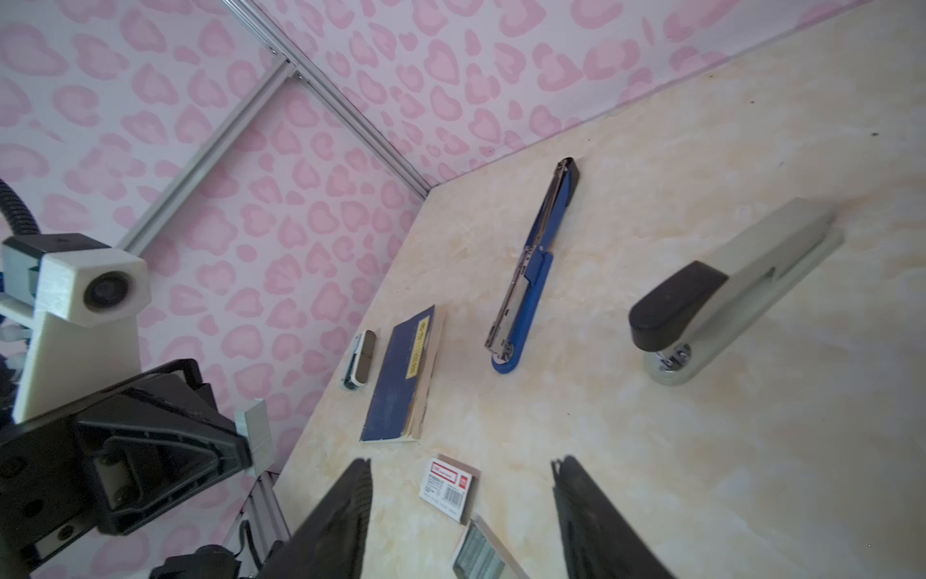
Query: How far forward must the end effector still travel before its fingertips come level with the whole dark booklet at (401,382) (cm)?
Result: About 30.8 cm.
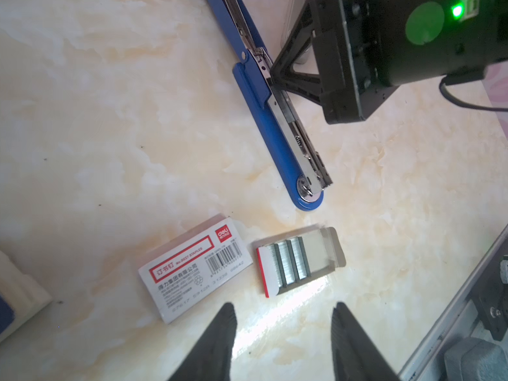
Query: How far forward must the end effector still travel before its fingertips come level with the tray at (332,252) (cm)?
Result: About 10.4 cm.
